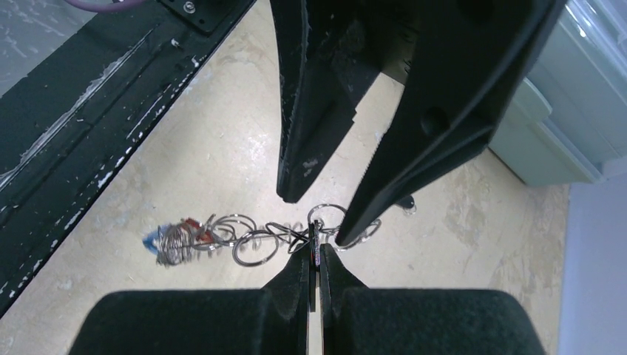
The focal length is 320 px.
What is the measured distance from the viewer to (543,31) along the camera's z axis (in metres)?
0.07

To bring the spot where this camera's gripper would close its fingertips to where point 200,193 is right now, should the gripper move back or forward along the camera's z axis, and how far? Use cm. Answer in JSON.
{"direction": "forward", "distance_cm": 20.3}

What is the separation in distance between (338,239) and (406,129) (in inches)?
2.52

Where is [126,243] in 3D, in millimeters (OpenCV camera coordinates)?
(-188, 60, 310)

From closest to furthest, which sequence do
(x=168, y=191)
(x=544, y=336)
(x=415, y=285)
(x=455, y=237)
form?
(x=168, y=191) → (x=415, y=285) → (x=455, y=237) → (x=544, y=336)

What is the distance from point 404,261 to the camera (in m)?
0.45

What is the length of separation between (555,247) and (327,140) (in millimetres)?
654

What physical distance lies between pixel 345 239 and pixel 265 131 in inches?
11.36

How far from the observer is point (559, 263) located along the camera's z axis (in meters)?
0.60

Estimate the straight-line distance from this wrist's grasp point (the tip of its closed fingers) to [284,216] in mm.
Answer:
242

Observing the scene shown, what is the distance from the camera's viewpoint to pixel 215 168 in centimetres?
36.5

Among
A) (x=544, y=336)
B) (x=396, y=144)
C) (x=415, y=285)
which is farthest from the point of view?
(x=544, y=336)

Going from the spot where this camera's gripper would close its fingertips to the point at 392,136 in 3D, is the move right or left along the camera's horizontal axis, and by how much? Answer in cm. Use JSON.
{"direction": "right", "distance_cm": 2.5}

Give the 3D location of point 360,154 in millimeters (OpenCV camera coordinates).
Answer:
(58, -39, 457)

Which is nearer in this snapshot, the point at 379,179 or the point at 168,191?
the point at 379,179

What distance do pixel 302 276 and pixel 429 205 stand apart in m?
0.43

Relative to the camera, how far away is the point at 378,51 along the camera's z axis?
14.0 cm

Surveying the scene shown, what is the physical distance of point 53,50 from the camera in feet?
1.03

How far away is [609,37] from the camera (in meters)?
0.41

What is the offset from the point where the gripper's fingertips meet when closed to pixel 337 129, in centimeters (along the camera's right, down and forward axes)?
(1.1, -5.1, 0.6)

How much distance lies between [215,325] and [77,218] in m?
0.34

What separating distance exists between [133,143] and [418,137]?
0.33m

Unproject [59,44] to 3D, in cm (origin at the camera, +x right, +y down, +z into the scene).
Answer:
(-26.1, -13.9, 31.9)

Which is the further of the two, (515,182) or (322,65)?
(515,182)

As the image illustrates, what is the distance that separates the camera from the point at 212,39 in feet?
1.31

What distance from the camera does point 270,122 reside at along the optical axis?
0.41m

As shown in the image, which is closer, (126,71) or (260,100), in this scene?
(126,71)
